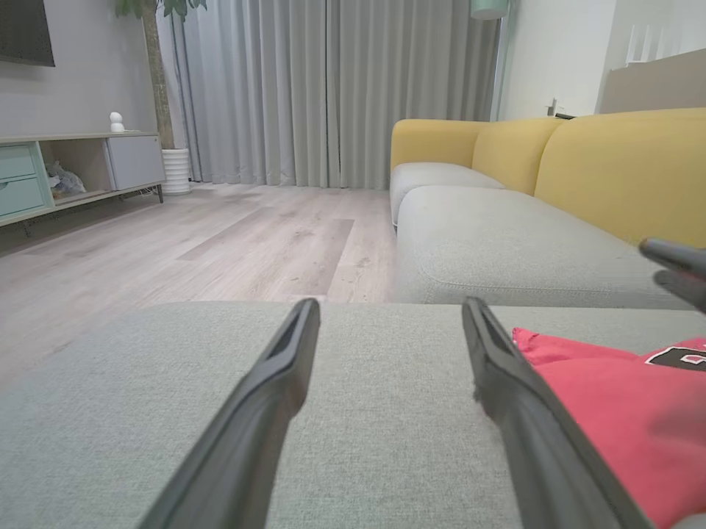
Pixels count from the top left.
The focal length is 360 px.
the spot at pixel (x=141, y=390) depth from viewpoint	0.29 m
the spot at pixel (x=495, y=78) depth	3.27 m
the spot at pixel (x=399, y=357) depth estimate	0.32 m
